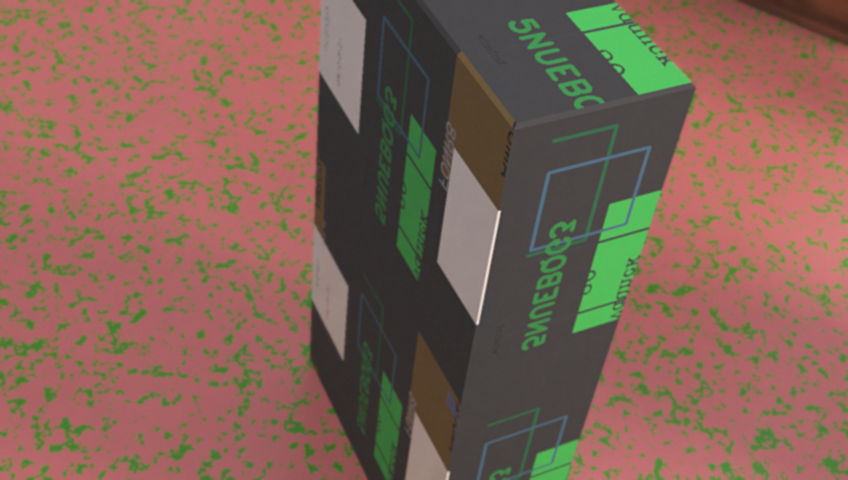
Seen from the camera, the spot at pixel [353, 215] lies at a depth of 11.6 inches.
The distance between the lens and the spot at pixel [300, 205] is 16.9 inches.
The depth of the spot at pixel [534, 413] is 10.8 inches.
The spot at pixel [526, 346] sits 9.9 inches from the camera.
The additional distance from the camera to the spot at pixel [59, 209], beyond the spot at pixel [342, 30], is 5.8 inches.
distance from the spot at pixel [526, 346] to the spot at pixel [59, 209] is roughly 9.0 inches
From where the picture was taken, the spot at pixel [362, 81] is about 10.4 inches away.
